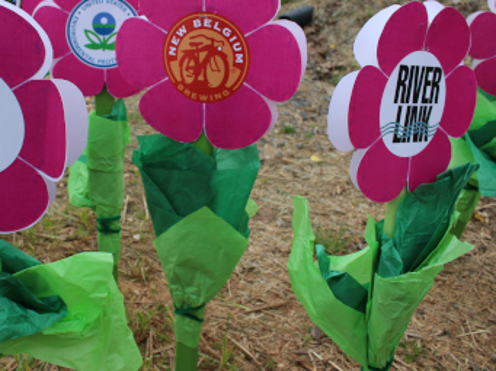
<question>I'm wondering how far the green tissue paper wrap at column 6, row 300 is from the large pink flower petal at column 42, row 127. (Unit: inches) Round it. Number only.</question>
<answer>9</answer>
